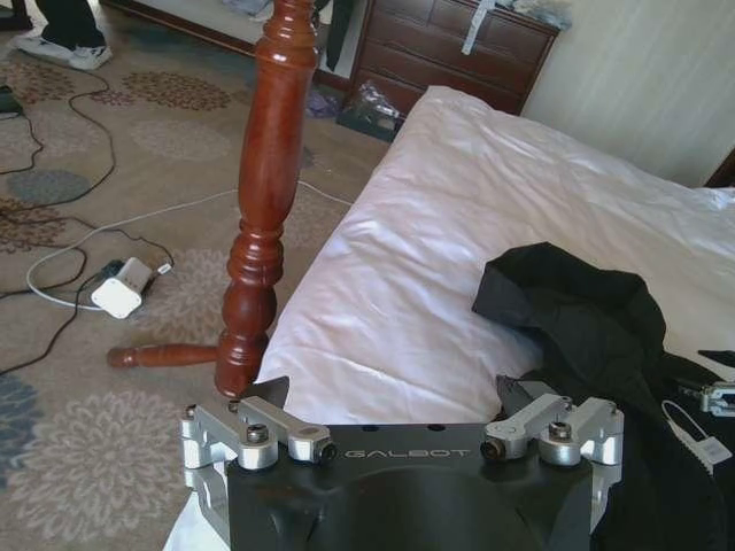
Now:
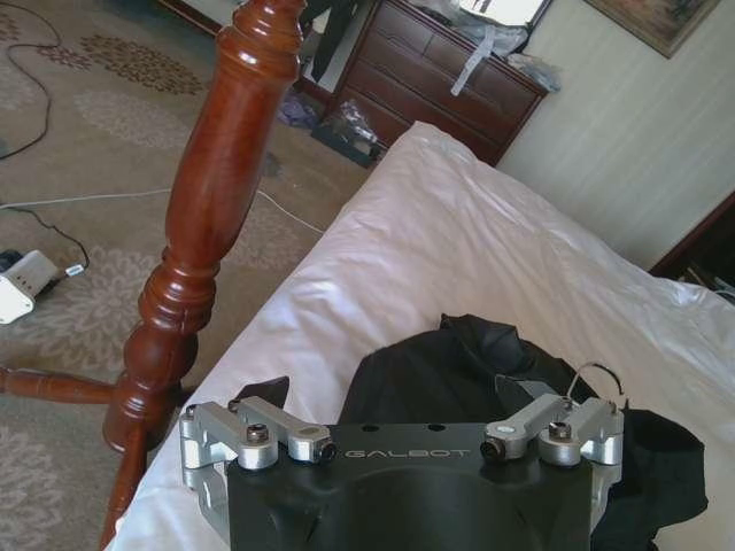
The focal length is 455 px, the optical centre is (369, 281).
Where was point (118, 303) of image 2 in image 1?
[202, 291]
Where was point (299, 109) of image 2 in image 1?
[321, 101]
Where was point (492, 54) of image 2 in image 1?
[496, 5]
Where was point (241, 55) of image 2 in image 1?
[274, 56]
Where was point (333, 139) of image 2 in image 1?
[358, 122]
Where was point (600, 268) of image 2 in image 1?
[624, 185]
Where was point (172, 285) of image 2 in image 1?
[251, 247]
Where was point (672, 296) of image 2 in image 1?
[710, 203]
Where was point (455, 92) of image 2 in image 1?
[466, 51]
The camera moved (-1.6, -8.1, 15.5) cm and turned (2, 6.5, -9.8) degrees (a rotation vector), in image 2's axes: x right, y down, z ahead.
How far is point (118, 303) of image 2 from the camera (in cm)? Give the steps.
Same point in image 1: (202, 291)
Lens distortion: small
With the camera's turn undone = (202, 291) rotated by (-2, -6.5, 9.8) degrees = (140, 273)
Parallax in y = 273 - 303 = -30 px
Pixels from centre = 273 - 281 = -8 px
Depth = (focal length · move down - pixels from centre · move ahead) / parallax = (455 · (-8.1) - (-8) · 15.5) / (-30) = (-3685.5 - (-124)) / (-30) = -3561.5 / (-30) = 118.7 cm
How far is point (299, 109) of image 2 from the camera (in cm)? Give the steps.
Same point in image 1: (321, 101)
Lens distortion: small
With the camera's turn undone = (321, 101) rotated by (-2, -6.5, 9.8) degrees = (300, 107)
Parallax in y = 107 - 109 = -2 px, too small to triangulate
Depth ≈ 278.7 cm
